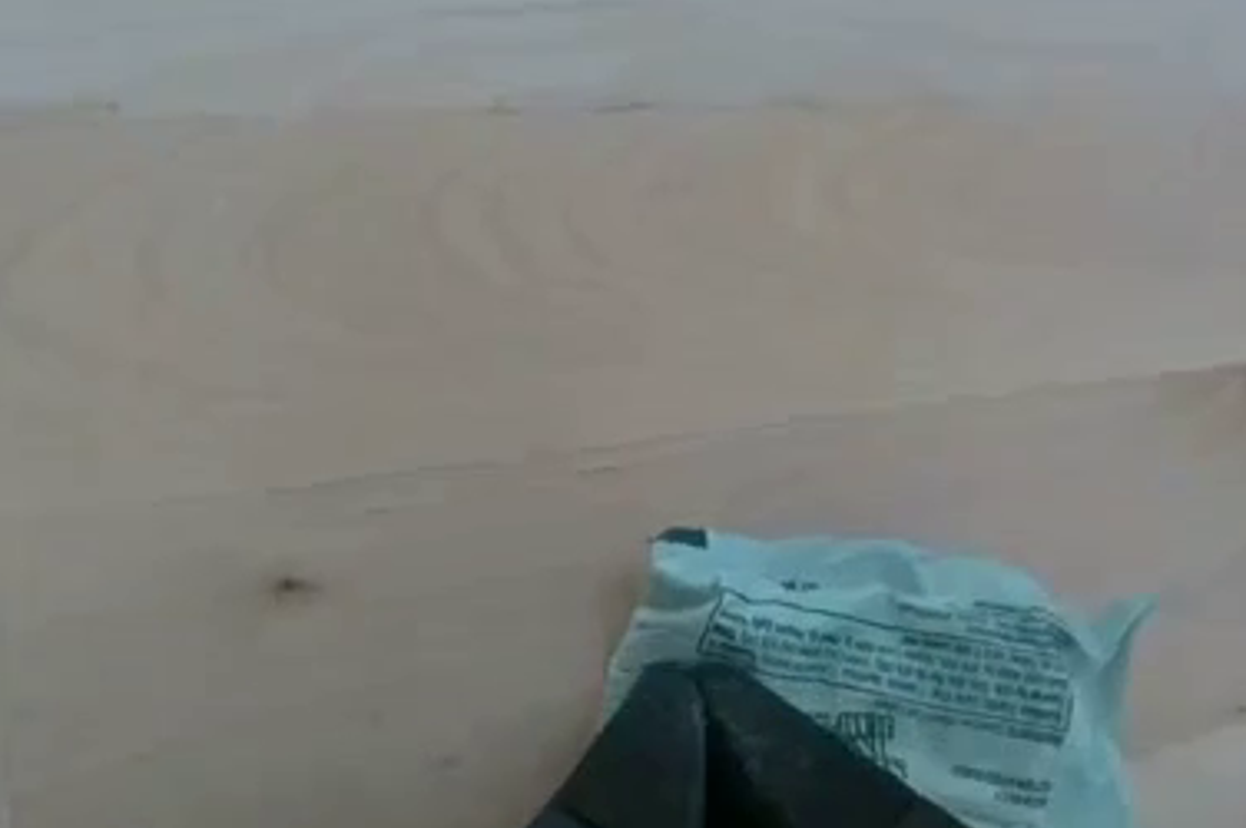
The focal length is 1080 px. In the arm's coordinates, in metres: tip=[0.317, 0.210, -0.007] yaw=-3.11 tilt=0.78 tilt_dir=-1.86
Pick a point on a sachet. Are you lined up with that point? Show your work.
Sachet: pixel (926, 683)
Where the gripper would land, going straight down: (674, 704)
Offset right in the image ≈ 0.027 m
Offset up in the image ≈ 0.002 m
Image right, in the arm's axes = (cos(yaw), sin(yaw)) = (cos(-3.11), sin(-3.11)) = (-1.000, -0.032)
Image up, in the arm's axes = (-sin(yaw), cos(yaw)) = (0.032, -1.000)
Move = offset right × image right + offset up × image up = 0.027 × (-1.000, -0.032) + 0.002 × (0.032, -1.000) = (-0.027, -0.003) m
New position = tip + move = (0.317, 0.210) + (-0.027, -0.003) = (0.290, 0.207) m
Distance to move = √((-0.027)² + (-0.003)²) = 0.027 m
Lined up (within 0.02 m)? 0.027 ≥ 0.02, so no
